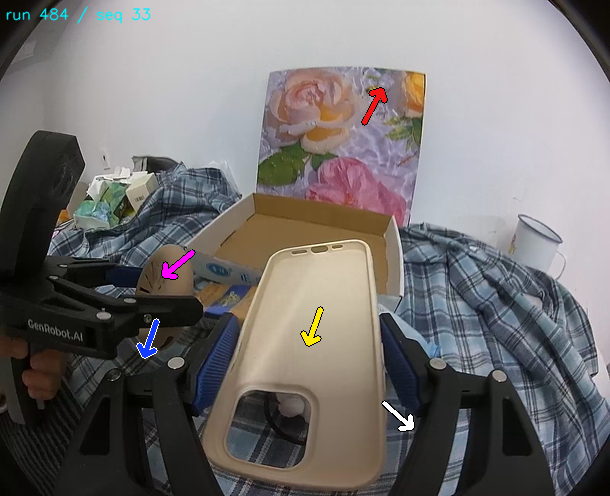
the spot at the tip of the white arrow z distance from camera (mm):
125
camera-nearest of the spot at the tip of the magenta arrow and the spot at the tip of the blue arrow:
spot at the tip of the magenta arrow
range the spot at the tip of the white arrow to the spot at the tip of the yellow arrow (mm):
116
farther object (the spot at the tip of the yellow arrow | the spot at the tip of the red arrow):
spot at the tip of the red arrow
